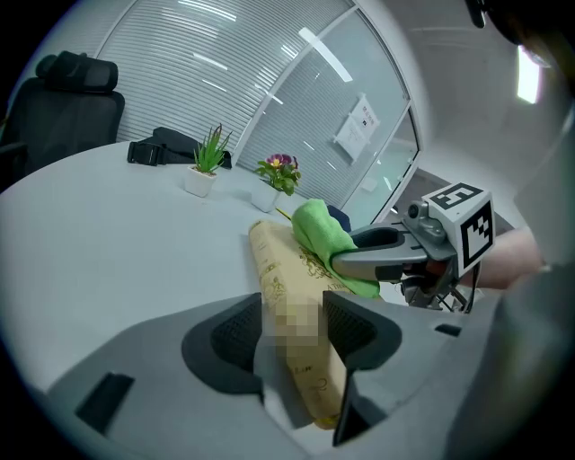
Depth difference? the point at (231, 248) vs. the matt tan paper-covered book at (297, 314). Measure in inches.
3.0
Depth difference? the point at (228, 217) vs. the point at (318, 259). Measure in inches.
2.2
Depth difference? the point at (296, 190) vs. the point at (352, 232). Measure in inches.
32.4
